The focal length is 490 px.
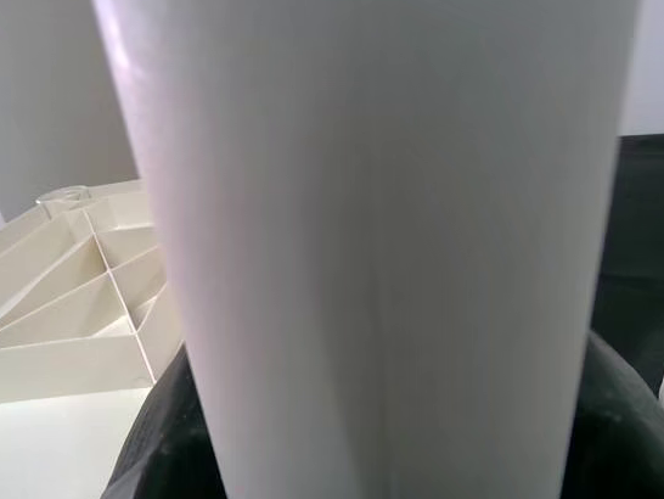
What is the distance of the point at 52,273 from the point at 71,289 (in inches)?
0.74

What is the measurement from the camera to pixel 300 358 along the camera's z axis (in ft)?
0.172

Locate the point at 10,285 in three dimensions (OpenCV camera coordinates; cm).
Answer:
(-23.4, 2.6, 35.1)

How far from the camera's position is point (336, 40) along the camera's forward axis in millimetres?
40

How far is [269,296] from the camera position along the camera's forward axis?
0.050 metres

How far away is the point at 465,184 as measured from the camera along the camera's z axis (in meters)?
0.046

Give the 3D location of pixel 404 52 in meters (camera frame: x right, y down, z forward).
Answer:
(0.006, -0.016, 0.040)

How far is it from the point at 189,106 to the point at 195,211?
0.010 m

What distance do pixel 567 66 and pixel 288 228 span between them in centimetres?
3.0

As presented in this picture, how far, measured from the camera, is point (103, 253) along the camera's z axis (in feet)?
1.278

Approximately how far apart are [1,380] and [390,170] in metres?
0.266

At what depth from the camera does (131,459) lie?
0.190ft

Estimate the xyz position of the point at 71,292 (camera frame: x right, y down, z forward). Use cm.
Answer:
(-16.7, 2.8, 31.0)

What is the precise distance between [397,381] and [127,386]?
0.210 metres

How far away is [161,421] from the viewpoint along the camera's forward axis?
0.196ft

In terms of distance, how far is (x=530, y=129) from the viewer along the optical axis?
0.151ft

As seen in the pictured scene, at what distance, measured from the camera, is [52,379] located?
0.235 metres
